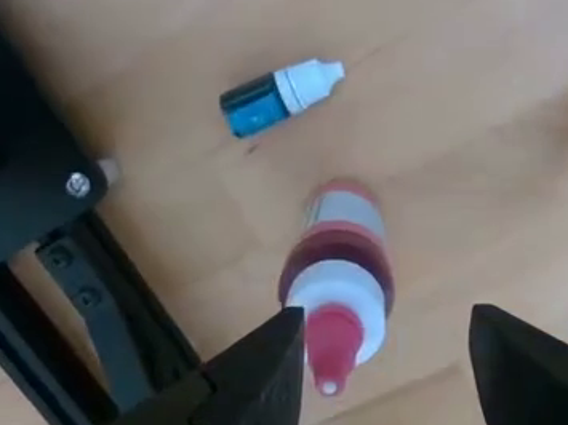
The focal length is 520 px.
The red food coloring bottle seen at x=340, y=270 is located 38 mm from the end effector's fingertips.
